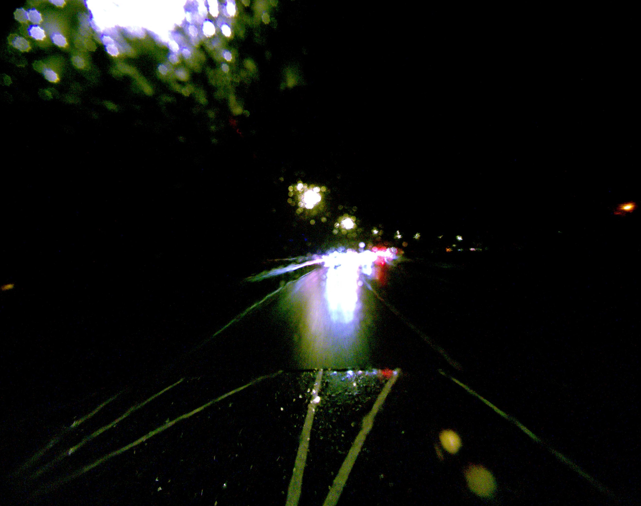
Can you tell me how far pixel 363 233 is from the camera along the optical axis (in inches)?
85.9

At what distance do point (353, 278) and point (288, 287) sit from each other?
4.34m

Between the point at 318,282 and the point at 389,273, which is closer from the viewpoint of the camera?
the point at 318,282

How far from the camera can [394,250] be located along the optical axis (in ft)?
238

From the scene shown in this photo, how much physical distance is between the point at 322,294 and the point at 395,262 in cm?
1923

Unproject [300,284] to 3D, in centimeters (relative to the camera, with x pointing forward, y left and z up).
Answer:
(1233, 107, -167)

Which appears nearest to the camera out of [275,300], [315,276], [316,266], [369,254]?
[275,300]

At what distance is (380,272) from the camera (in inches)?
673

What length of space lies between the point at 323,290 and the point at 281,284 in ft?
8.00

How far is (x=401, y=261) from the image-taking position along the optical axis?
24271 mm

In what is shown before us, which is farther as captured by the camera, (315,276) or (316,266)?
(316,266)

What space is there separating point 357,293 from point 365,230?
7.09 metres

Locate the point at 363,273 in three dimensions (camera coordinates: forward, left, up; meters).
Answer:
(17.01, -3.15, -1.48)

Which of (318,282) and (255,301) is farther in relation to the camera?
(318,282)

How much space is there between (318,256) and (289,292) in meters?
29.6

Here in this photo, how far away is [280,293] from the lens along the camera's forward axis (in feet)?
31.1

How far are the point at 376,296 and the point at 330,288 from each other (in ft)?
8.63

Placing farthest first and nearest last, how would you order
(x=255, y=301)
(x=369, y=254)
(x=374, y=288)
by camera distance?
(x=369, y=254) → (x=374, y=288) → (x=255, y=301)

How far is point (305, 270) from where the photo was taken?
1949 centimetres

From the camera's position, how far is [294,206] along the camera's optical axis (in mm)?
29857

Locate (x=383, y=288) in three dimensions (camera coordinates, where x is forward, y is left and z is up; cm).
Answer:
(991, -273, -154)

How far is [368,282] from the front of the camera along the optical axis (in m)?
11.9

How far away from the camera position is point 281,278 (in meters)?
13.3
